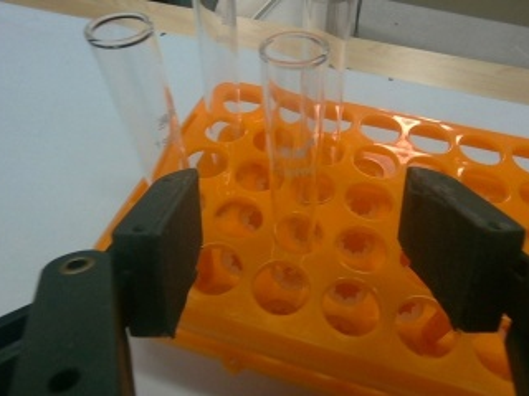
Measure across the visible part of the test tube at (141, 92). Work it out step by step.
Physical size: about 1.4 cm
Edges: (116, 104), (166, 82)
Apparent size = sqrt((166 - 116)^2 + (104 - 82)^2) = 55 px
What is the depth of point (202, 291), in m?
0.116
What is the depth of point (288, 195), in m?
0.109
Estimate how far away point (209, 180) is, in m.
0.143
